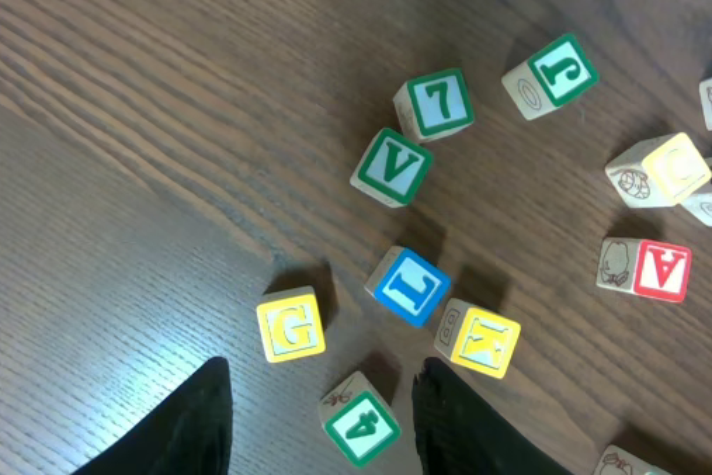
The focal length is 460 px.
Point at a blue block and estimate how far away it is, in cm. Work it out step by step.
Position in the image: (414, 285)
Edge pixels: (387, 270), (437, 305)
Apparent span = sqrt((437 - 387)^2 + (305 - 270)^2) = 61 px
Real span ≈ 3.1 cm
Depth = focal length * real span / apparent span = 460 * 3.1 / 61 = 23.4 cm
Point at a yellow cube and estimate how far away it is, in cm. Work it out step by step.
Position in the image: (292, 335)
Edge pixels: (283, 293), (297, 357)
Apparent span = sqrt((297 - 283)^2 + (357 - 293)^2) = 66 px
Real span ≈ 3.3 cm
Depth = focal length * real span / apparent span = 460 * 3.3 / 66 = 23.0 cm
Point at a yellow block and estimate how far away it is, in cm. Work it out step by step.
Position in the image: (489, 332)
Edge pixels: (476, 370), (495, 315)
Apparent span = sqrt((495 - 476)^2 + (370 - 315)^2) = 58 px
Real span ≈ 3.0 cm
Depth = focal length * real span / apparent span = 460 * 3.0 / 58 = 23.8 cm
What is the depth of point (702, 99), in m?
0.269
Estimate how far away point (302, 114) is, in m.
0.258
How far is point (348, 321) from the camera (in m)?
0.259
